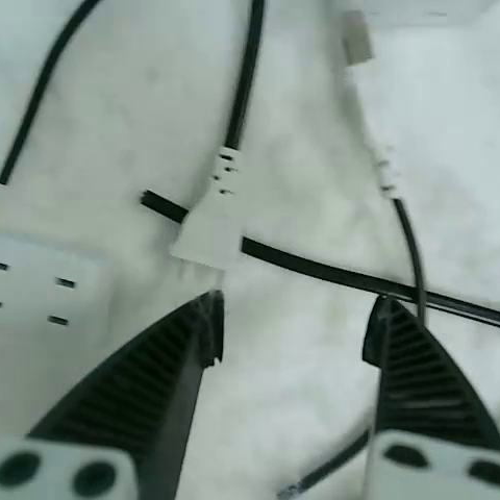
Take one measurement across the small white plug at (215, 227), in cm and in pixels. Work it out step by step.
Real size ≈ 3.2 cm
Opposite edges: (200, 262), (240, 174)
Size in the image = sqrt((240 - 200)^2 + (262 - 174)^2) = 97 px
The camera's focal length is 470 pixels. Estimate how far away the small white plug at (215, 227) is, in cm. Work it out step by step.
Distance = focal length * real size / size in the image = 470 * 3.2 / 97 = 15.5 cm
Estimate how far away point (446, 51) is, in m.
0.149
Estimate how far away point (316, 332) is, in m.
0.158
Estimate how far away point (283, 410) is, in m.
0.161
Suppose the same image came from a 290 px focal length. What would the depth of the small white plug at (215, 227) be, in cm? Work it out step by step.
Distance = focal length * real size / size in the image = 290 * 3.2 / 97 = 9.6 cm
